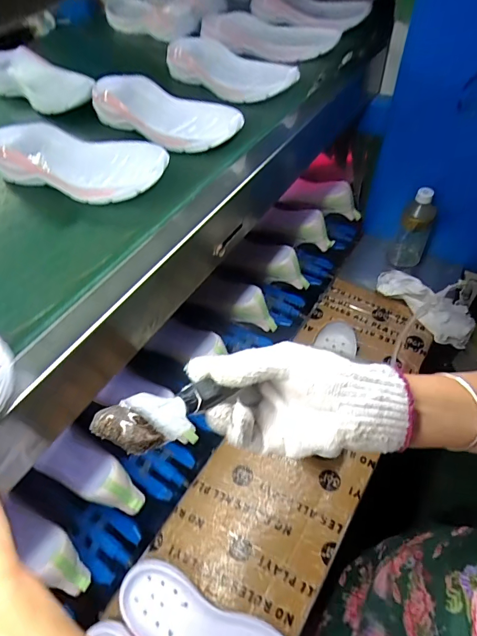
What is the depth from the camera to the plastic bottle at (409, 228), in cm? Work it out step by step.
Edge pixels: (429, 187), (400, 269)
Real size parallel to the image plane ≈ 17.8 cm
Apparent size = √((429 − 400)² + (269 − 187)²) = 87 px
Focal length ≈ 390 px
Depth = focal length × real size ÷ apparent size = 390 × 17.8 ÷ 87 = 79.8 cm
